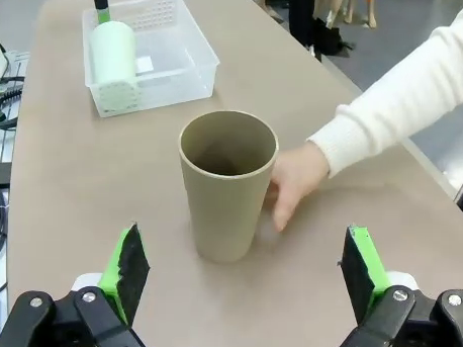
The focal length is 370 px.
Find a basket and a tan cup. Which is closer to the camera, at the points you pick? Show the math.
Basket: pixel (176, 35), depth ≈ 80.0 cm
Tan cup: pixel (228, 147), depth ≈ 36.6 cm
Comparison: 36.6 < 80.0
Answer: tan cup
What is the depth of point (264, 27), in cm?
84.9
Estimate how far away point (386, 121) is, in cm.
40.6
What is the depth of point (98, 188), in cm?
46.1
